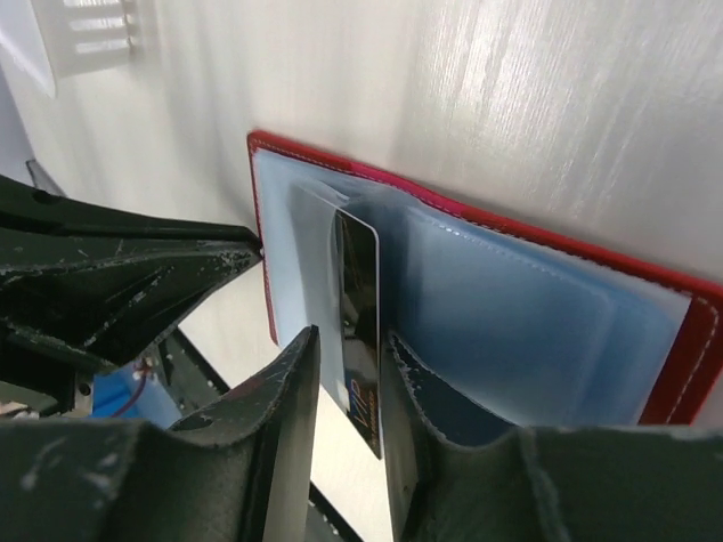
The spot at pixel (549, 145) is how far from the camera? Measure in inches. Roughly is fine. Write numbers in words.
Four inches.
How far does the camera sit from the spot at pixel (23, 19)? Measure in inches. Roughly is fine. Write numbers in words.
Eight inches.
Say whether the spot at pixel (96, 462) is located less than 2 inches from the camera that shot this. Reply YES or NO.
YES.
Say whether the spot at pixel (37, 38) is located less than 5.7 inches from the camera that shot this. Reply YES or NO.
NO.
